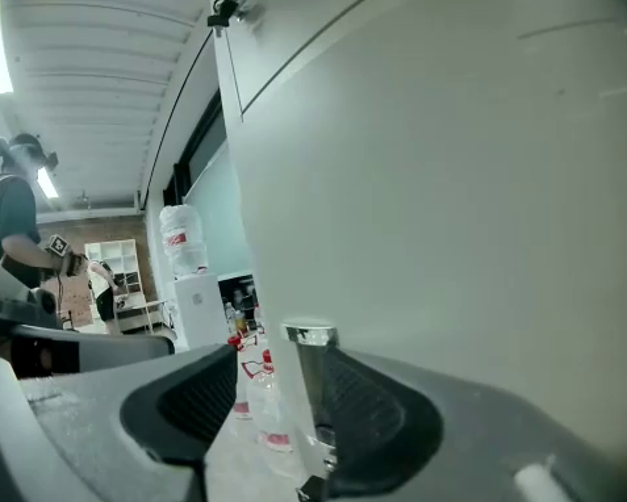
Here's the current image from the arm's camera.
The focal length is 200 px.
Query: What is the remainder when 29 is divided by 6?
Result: Five
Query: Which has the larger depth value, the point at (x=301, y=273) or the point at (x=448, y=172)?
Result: the point at (x=301, y=273)
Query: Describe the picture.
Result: A gripper's two dark fingers are next to a large pale panel with a metal fitting, with a water dispenser, big plastic bottles and people in the room beyond.
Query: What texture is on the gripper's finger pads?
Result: Fine ridges
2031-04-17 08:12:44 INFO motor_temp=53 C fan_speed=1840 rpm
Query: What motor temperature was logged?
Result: The logged motor temperature was 53 C.
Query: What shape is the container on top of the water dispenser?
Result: It is roughly cylindrical, like a large jug.
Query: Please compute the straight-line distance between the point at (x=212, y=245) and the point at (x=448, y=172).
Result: 2.224 meters
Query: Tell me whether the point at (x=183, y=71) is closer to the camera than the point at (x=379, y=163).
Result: no
